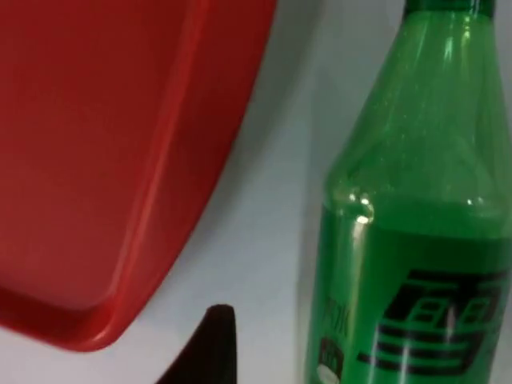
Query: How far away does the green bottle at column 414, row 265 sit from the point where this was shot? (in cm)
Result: 12.6 centimetres
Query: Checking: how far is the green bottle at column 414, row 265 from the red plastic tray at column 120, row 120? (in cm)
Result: 12.3 centimetres
